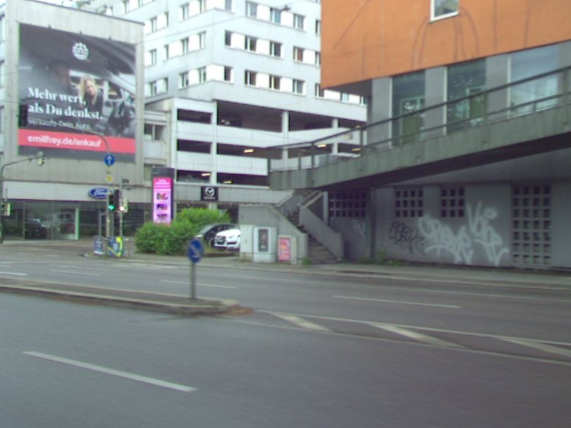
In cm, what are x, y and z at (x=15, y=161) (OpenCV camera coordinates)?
(-2090, -396, 5434)

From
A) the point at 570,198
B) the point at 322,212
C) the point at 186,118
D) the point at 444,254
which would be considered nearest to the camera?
the point at 570,198

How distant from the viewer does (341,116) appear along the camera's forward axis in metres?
76.5

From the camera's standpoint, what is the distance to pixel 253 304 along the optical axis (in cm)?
1315

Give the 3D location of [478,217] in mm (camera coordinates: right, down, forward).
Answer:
(6851, 118, 24604)

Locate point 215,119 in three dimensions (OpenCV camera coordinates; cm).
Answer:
(-655, -872, 6603)

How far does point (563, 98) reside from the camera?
22.0 meters

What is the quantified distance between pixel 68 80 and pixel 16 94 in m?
4.47

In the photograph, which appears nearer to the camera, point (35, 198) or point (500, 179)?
point (500, 179)

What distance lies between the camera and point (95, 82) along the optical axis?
5859cm

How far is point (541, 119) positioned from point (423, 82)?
825 cm

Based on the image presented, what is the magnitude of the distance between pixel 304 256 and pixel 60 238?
38.9 m

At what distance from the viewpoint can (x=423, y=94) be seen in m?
26.7

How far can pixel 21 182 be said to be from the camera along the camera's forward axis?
54524 millimetres

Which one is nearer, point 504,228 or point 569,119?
point 569,119

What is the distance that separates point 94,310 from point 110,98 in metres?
49.8

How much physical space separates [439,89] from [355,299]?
45.4 feet

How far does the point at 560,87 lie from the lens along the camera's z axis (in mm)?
22309

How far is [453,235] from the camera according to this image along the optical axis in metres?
25.5

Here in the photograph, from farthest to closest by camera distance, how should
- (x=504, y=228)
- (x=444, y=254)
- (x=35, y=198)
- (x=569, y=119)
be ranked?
(x=35, y=198) > (x=444, y=254) > (x=504, y=228) > (x=569, y=119)

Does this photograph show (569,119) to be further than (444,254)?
No

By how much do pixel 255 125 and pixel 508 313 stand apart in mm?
66540

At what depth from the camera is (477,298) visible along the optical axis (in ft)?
49.3
